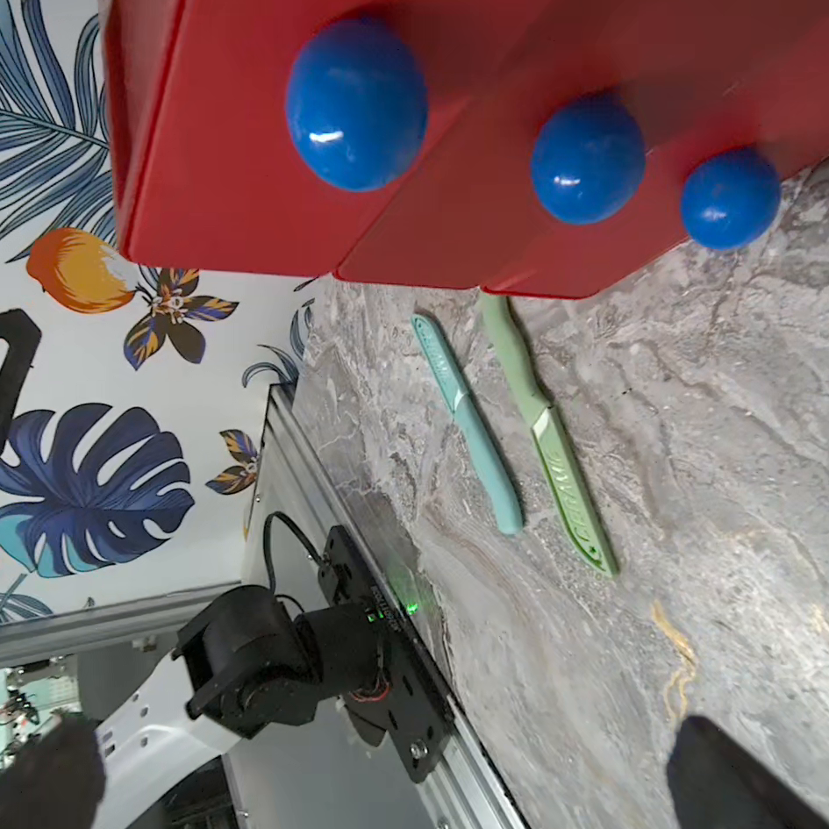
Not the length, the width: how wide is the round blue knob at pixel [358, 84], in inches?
I'd put it at 1.2 in.
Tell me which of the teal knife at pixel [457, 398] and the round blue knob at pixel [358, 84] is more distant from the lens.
The teal knife, it's more distant.
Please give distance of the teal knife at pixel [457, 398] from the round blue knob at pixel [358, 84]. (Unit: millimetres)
They're about 281 mm apart.
